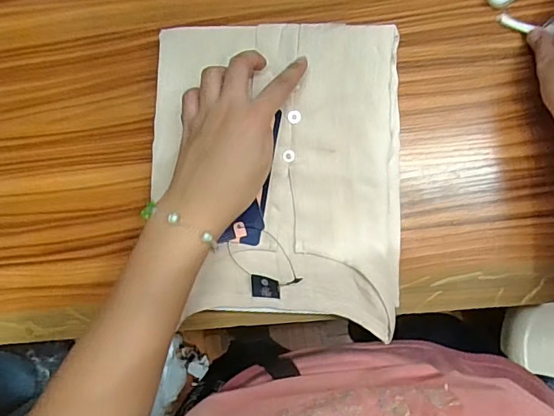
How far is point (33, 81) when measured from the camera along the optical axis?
0.478m

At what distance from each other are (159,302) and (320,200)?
0.542ft

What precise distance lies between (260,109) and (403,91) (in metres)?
0.159

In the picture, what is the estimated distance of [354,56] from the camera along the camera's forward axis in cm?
40.9

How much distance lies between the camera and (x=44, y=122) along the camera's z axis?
0.470 m

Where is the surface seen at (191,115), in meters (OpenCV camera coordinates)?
(-0.067, -0.071, 0.369)

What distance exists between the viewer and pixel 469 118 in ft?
1.433

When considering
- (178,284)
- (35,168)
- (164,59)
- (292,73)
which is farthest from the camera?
(35,168)

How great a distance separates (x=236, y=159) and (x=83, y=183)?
0.206 metres

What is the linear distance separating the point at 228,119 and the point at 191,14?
0.171 meters

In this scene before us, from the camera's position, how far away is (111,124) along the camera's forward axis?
1.515 ft

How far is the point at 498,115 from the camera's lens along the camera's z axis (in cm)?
43.5

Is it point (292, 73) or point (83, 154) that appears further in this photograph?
point (83, 154)

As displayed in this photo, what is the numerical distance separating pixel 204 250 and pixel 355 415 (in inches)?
5.83

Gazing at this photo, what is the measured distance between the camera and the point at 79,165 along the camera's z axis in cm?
46.6

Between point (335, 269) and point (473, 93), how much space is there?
0.206 m

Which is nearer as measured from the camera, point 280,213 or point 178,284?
point 178,284

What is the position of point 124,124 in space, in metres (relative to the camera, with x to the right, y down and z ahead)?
(-0.147, -0.081, 0.460)

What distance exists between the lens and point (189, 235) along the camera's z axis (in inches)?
12.66

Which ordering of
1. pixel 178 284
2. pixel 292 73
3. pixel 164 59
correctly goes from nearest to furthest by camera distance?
pixel 178 284 < pixel 292 73 < pixel 164 59

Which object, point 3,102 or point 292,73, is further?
point 3,102

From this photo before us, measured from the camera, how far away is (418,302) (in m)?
0.432

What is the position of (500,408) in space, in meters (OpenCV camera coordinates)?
(0.103, 0.092, 0.219)
